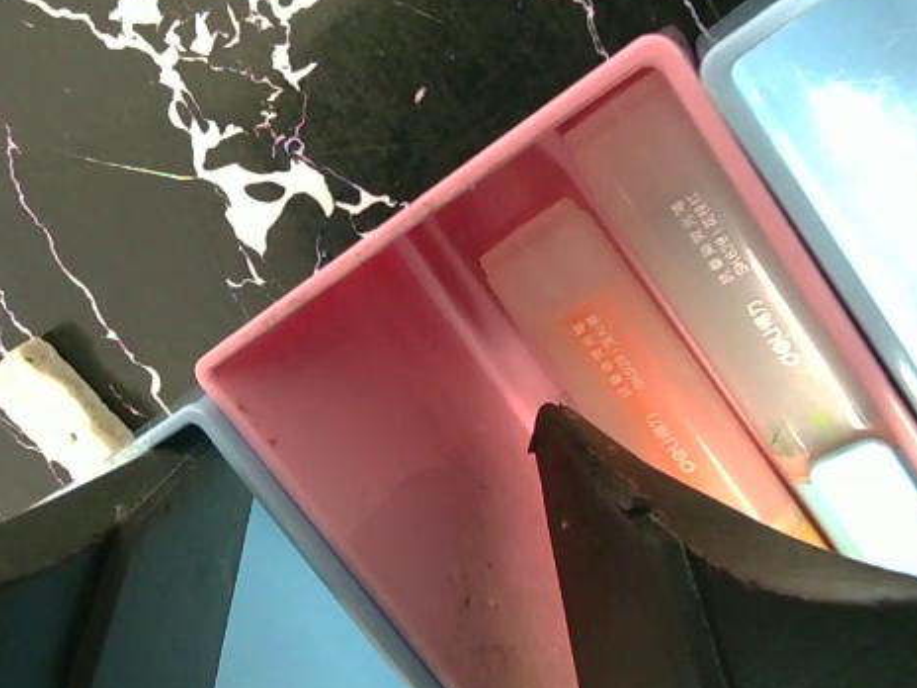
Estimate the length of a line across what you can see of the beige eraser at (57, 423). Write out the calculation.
Physical size ≈ 2.2 cm
Opposite edges: (36, 445), (91, 388)
Apparent size = √((91 − 36)² + (445 − 388)²) = 79 px
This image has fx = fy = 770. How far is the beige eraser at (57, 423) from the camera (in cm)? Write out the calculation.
Depth = focal length × physical size / apparent size = 770 × 2.2 / 79 = 21.4 cm
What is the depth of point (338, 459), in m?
0.117
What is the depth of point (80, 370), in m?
0.214
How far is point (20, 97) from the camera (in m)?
0.187
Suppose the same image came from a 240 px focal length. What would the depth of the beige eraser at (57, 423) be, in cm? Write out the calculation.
Depth = focal length × physical size / apparent size = 240 × 2.2 / 79 = 6.7 cm
